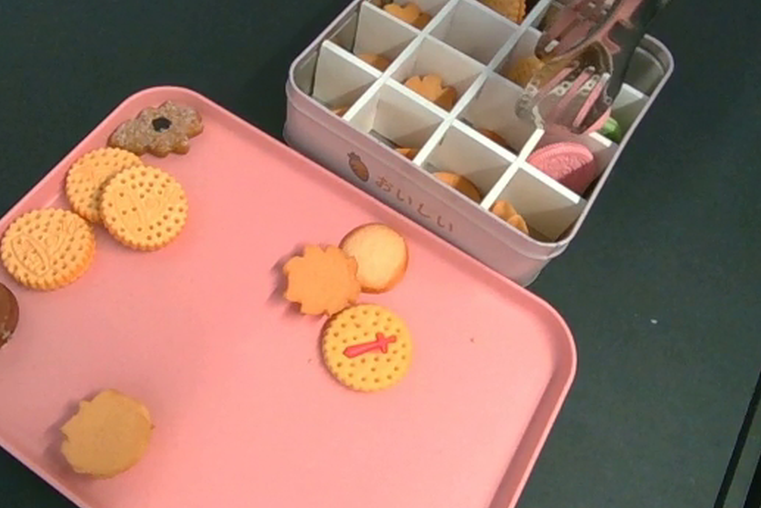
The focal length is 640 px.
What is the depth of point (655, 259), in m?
0.39
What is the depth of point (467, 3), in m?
0.40
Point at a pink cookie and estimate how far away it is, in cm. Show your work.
Location: (563, 161)
Edges: (543, 147), (593, 177)
Size in the image = √((593 − 543)² + (177 − 147)²) = 58 px
Physical size ≈ 3.4 cm
Depth = focal length × physical size ÷ size in the image = 640 × 3.4 ÷ 58 = 37.5 cm
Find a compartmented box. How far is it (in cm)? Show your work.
Location: (445, 143)
Edges: (340, 15), (608, 174)
Size in the image = √((608 − 340)² + (174 − 15)²) = 312 px
Physical size ≈ 18.5 cm
Depth = focal length × physical size ÷ size in the image = 640 × 18.5 ÷ 312 = 37.9 cm
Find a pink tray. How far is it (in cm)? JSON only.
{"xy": [306, 485], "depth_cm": 31.2}
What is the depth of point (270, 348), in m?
0.34
